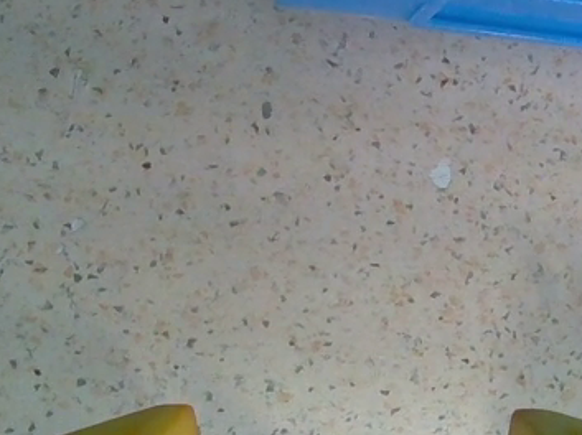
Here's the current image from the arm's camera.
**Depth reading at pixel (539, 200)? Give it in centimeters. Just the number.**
22.4

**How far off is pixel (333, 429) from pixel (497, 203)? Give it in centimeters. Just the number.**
9.6

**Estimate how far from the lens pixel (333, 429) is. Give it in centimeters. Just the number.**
21.6

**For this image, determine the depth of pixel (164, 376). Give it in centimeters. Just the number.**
20.6

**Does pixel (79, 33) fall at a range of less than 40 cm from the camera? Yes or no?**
yes

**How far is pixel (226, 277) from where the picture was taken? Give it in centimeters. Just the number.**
20.8

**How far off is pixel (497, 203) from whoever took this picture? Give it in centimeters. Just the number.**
22.1

